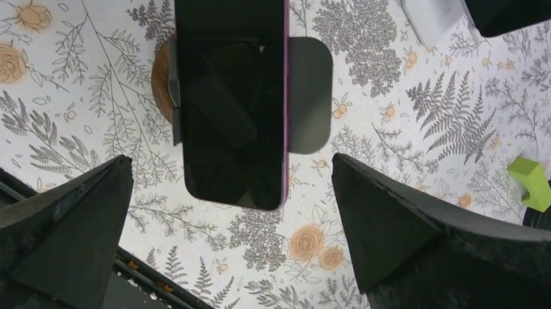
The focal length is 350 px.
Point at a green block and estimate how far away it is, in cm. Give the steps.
Pixel: (526, 169)
Opposite edges: (519, 157), (545, 210)
Size in the image = √((545 - 519)² + (210 - 157)²) = 59 px
Physical size ≈ 8.0 cm
Depth = focal length · physical size / size in the image = 350 · 8.0 / 59 = 47.5 cm
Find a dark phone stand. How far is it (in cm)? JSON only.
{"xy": [309, 67], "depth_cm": 19.4}
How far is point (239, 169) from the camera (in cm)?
21.4
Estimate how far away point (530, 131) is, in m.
0.449
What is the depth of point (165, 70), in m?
0.271
